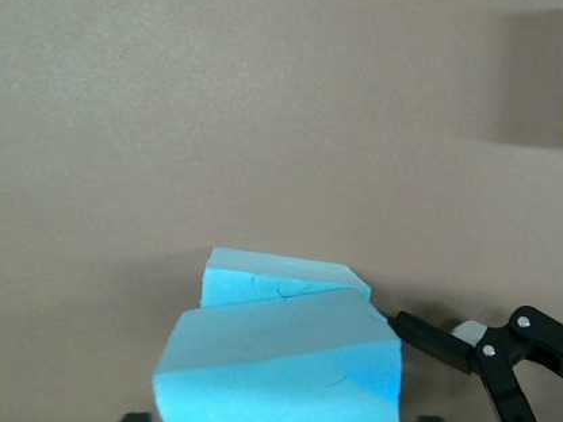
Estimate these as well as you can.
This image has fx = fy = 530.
Input: Point column 236, row 332 or point column 217, row 127: which one is nearer the camera?
A) point column 236, row 332 B) point column 217, row 127
Output: A
Input: Which of point column 198, row 326 and point column 62, row 65 is at the greater distance from the camera?
A) point column 198, row 326 B) point column 62, row 65
Output: B
Input: how far away is point column 45, row 34 from the camera in this shot
A) 23.4 cm B) 16.3 cm
Output: A
Input: Could you estimate how far point column 412, row 275 is from the camera?
A) 24.8 cm B) 49.7 cm
Output: A
Input: Say the depth of point column 359, row 53.
A) 24.0 cm B) 50.4 cm
Output: A
